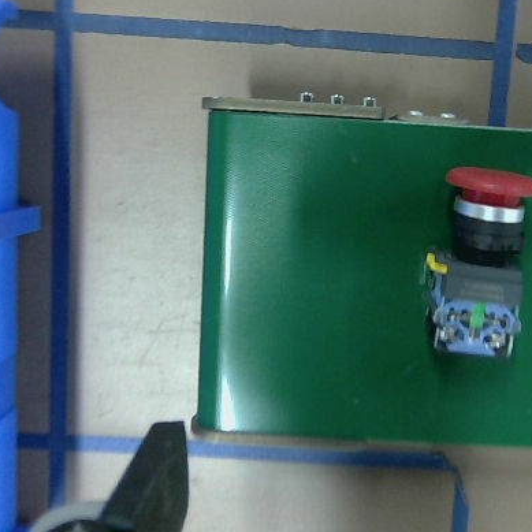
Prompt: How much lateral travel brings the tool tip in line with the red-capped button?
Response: right by 51 mm

